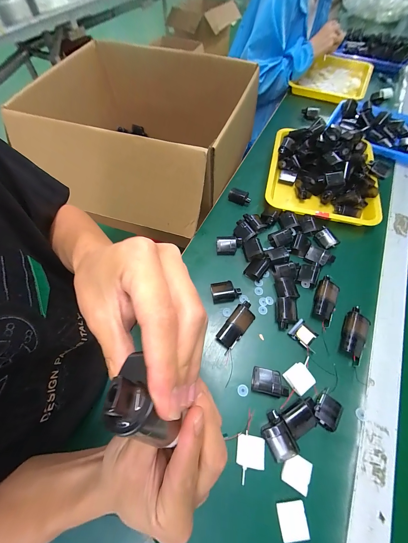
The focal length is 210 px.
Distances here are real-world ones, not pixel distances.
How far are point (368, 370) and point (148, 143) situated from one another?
58.0cm

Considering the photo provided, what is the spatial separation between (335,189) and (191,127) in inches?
23.70

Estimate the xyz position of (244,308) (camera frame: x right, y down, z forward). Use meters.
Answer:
(0.074, 0.068, 0.390)

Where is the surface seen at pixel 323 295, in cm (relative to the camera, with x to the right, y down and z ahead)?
(22.6, 4.6, 40.3)

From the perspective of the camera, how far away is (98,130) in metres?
0.449

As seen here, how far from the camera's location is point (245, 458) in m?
0.294

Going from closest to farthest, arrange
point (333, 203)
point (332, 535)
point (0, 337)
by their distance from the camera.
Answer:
point (0, 337) < point (332, 535) < point (333, 203)

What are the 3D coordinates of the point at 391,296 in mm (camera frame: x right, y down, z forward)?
(379, 50, 431)

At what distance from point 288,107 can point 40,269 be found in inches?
40.71

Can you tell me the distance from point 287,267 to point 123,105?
2.915ft

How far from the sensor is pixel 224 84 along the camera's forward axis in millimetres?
672

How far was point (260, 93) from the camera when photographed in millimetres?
901

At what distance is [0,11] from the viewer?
1.591 m

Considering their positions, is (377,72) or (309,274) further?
(377,72)

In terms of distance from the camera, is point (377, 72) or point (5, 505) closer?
point (5, 505)

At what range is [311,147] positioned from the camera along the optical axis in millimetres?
574

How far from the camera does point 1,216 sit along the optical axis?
0.196 metres

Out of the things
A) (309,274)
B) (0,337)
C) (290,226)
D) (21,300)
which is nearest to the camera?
(0,337)

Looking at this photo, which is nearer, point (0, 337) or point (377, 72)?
point (0, 337)

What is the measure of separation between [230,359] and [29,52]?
111.28 inches

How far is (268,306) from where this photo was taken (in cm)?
41.6

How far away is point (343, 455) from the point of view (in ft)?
0.997

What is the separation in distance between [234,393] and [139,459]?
0.236 m
